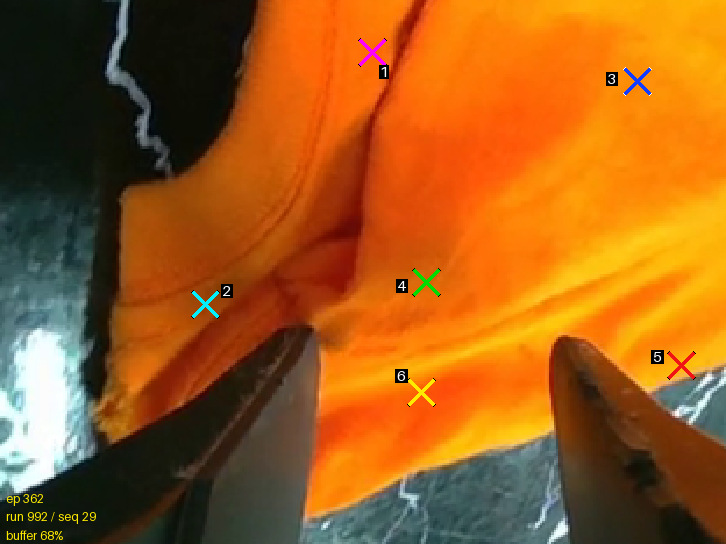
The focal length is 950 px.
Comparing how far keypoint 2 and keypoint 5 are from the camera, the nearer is keypoint 2.
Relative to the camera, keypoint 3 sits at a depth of 6.5 in.
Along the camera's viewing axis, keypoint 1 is 5.5 in out.
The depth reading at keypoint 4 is 6.4 in.
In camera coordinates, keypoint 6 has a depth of 7.4 in.
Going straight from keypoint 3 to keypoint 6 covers 2.8 in.
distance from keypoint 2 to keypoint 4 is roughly 1.5 in
